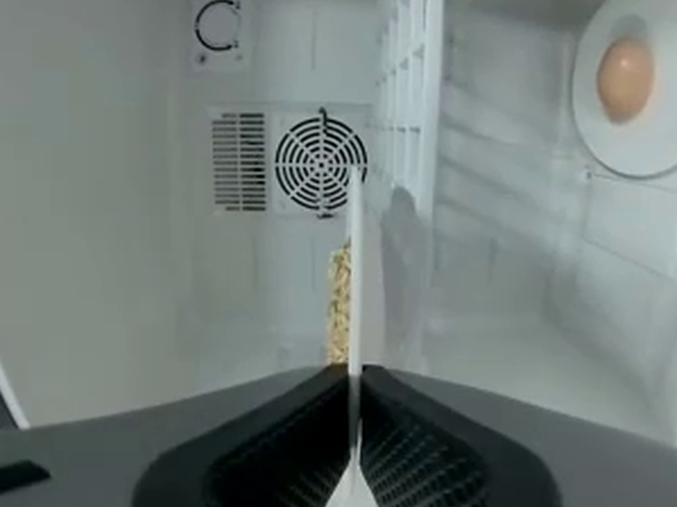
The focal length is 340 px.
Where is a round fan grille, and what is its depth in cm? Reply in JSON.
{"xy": [320, 148], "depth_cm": 28.6}
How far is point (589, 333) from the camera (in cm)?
28.2
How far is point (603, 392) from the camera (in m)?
0.242
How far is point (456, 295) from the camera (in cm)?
34.6
